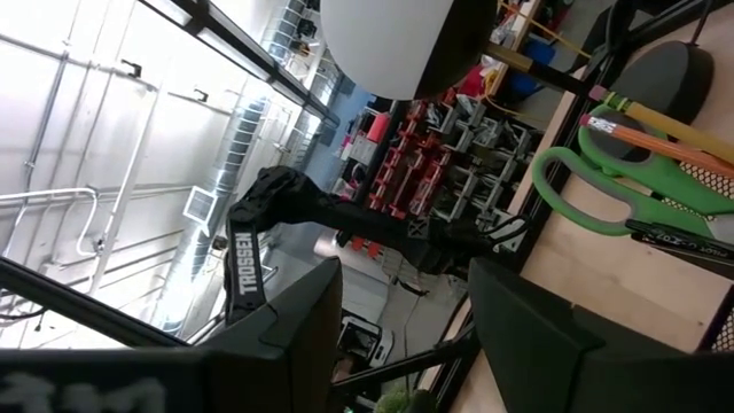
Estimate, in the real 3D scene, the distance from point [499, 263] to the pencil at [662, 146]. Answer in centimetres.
Around 39.1 cm.

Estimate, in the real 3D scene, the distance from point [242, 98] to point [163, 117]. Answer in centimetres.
Around 89.4 cm.

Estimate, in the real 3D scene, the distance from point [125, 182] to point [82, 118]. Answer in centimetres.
Around 62.8 cm.

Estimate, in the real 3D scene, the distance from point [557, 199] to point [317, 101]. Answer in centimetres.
Around 474.3 cm.

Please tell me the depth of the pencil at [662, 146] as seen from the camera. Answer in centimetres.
19.4 cm from the camera.

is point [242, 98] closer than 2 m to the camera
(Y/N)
N

